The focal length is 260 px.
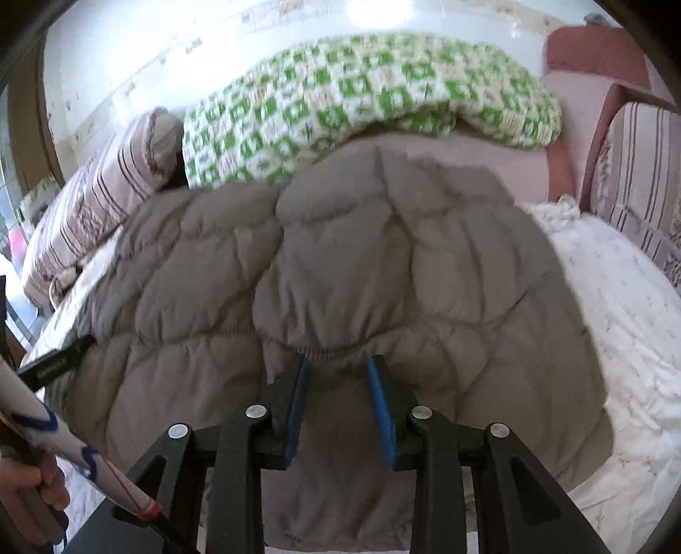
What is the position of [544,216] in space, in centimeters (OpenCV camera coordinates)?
(36.5, -13.6, 33.8)

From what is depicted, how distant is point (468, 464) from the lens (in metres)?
0.06

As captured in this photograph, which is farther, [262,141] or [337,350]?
[262,141]

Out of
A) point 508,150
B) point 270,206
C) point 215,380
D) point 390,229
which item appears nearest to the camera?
point 215,380

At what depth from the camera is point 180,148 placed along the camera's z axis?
0.52m

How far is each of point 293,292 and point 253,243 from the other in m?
0.05

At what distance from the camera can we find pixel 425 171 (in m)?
0.20

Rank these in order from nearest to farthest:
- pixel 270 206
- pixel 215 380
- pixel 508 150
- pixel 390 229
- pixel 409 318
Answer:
pixel 215 380, pixel 409 318, pixel 390 229, pixel 270 206, pixel 508 150

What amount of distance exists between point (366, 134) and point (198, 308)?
375 millimetres

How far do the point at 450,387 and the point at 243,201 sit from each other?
8.19 inches

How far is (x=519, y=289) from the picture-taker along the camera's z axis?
138 mm

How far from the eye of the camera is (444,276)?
5.76 inches

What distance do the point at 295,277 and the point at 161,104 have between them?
89.0cm

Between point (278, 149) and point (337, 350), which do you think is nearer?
point (337, 350)

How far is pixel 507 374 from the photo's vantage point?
0.370 ft

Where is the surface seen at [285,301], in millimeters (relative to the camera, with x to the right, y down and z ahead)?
(-27, 4, 140)

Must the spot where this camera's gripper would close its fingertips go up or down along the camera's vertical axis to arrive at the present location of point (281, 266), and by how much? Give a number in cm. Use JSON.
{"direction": "up", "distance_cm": 5.4}

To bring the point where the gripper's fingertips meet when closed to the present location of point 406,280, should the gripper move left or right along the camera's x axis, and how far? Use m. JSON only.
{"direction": "right", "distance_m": 0.039}

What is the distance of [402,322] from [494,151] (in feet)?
1.33

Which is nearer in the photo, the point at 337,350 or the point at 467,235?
the point at 337,350

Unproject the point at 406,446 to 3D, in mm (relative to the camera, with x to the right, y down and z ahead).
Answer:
(21, 45, 66)

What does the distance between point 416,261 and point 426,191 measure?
0.244 feet

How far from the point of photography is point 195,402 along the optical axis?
0.332ft

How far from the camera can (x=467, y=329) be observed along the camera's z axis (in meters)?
0.13

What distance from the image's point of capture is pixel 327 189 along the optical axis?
0.639ft

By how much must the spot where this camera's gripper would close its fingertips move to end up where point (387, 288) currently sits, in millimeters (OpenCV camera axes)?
(27, -40, 12)

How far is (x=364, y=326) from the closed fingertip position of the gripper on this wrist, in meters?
0.02
